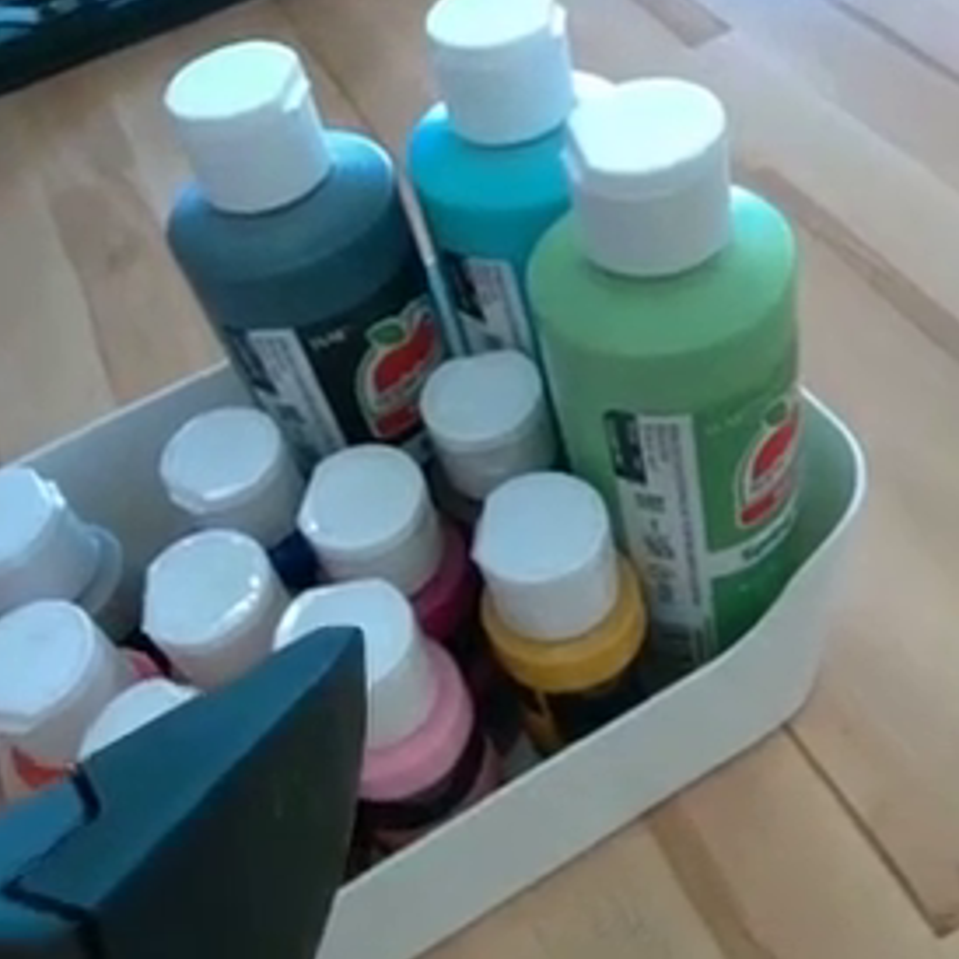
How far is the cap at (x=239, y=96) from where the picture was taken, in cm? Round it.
~21 centimetres
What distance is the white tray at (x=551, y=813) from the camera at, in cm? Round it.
~26 centimetres
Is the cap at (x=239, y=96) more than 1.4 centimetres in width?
yes
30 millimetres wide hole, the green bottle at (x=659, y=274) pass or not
no
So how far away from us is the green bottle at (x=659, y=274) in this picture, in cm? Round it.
~20 centimetres
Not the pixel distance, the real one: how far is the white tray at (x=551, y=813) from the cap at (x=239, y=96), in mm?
~162 millimetres
